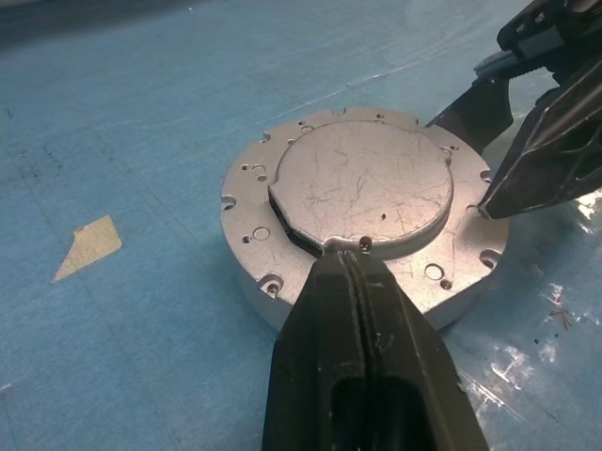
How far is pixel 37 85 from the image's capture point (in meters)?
0.28

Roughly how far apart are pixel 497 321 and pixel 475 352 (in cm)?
1.6

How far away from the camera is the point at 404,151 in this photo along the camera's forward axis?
13.5 cm

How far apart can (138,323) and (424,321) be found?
0.353 feet

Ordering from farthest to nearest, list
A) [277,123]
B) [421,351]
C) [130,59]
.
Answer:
[130,59] > [277,123] > [421,351]

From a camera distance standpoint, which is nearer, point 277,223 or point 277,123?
point 277,223

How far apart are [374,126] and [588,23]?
0.08m

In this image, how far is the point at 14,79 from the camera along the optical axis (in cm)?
29.4

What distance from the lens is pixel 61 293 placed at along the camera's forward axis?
0.15 meters

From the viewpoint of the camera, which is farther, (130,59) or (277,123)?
(130,59)

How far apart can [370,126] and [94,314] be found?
129 millimetres

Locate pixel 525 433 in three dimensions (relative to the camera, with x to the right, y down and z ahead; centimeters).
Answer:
(6.5, 6.0, 10.7)

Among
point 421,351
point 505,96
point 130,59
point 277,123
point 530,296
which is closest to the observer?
point 421,351

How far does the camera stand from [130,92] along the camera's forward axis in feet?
0.89

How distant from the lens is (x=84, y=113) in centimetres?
25.1

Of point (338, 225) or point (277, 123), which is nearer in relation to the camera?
point (338, 225)

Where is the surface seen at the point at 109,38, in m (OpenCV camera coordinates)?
(-0.185, -0.182, 0.350)

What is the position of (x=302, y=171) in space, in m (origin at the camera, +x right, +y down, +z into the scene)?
(0.000, -0.020, 0.131)

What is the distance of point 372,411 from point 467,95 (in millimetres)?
156

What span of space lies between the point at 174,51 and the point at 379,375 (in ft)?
1.13

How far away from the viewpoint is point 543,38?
0.14 metres

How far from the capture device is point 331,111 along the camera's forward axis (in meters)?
0.16

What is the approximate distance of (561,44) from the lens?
13.3 cm
